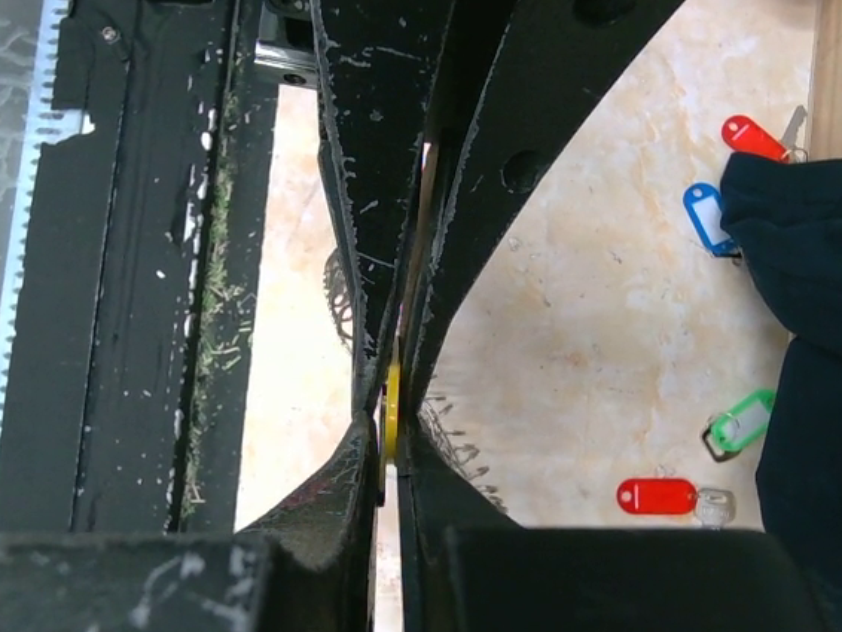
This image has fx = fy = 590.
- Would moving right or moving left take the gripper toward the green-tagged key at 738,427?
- right
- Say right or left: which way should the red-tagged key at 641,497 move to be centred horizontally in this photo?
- left
